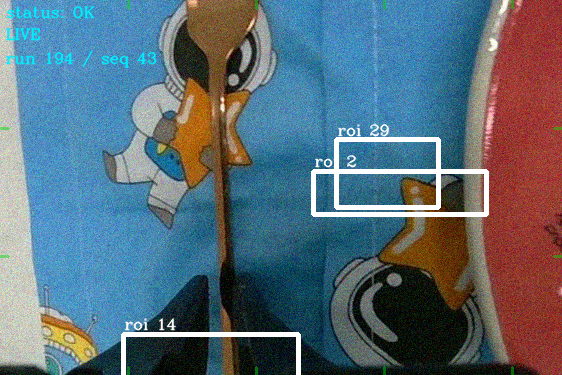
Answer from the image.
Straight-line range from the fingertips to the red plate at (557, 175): 3.7 inches.
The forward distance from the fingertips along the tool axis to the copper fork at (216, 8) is 2.2 inches.
